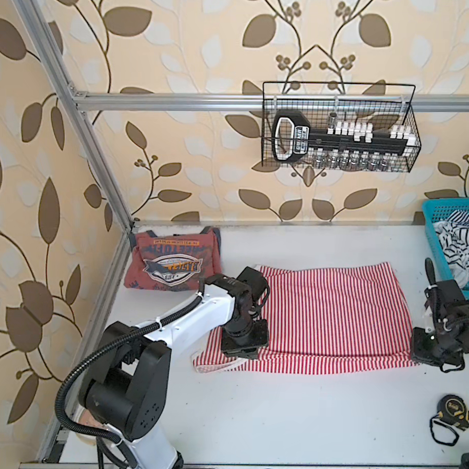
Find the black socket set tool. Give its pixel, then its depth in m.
(347, 144), 0.847 m
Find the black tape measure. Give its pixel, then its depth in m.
(452, 409), 0.830 m
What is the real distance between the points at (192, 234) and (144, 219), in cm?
19.2
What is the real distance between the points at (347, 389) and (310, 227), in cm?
53.8
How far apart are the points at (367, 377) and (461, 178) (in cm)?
66.6
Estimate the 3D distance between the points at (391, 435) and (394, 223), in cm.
67.8
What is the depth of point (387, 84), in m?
0.912
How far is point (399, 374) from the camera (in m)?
0.921
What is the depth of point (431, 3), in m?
0.785
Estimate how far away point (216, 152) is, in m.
1.052
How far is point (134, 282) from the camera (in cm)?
104.4
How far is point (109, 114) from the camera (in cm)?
97.5
